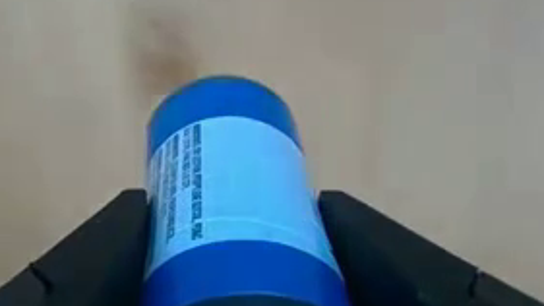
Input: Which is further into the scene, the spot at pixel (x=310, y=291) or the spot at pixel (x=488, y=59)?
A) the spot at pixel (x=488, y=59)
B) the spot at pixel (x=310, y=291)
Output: A) the spot at pixel (x=488, y=59)
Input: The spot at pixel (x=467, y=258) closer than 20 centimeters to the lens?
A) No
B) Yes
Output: A) No
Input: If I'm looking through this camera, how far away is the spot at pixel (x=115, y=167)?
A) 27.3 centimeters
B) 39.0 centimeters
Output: A) 27.3 centimeters
